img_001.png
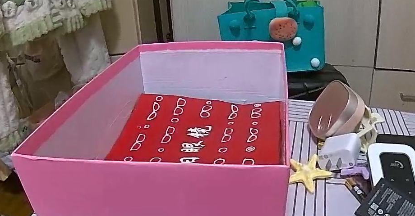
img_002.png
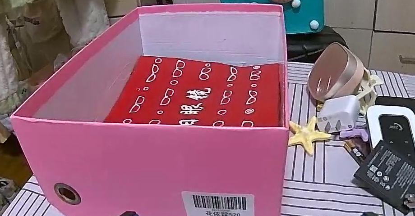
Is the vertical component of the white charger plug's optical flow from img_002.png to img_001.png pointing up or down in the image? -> Down
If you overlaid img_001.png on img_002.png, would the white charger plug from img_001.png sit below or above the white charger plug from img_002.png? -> Below
